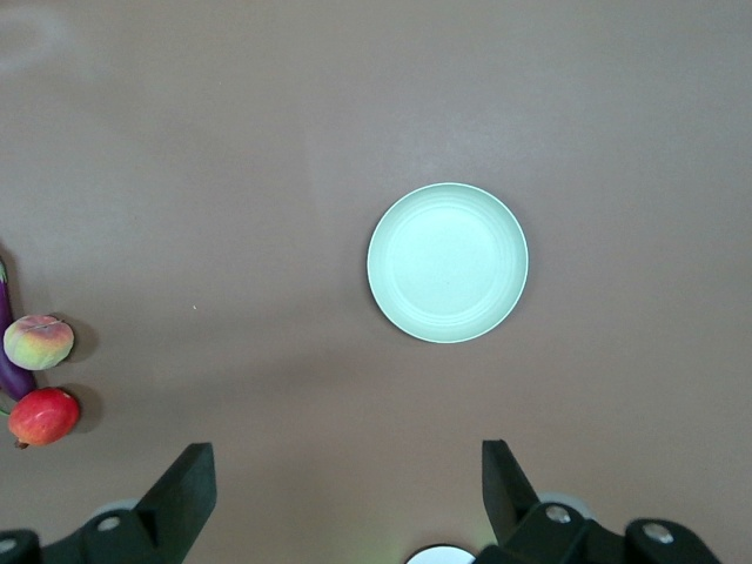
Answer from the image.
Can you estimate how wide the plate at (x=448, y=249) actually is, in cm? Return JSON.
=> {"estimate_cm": 22.3}
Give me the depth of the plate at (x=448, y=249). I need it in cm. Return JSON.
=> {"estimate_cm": 65.0}
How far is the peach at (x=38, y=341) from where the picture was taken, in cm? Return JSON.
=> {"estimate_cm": 61.6}
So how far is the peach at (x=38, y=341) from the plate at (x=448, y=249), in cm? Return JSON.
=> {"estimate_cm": 58.0}
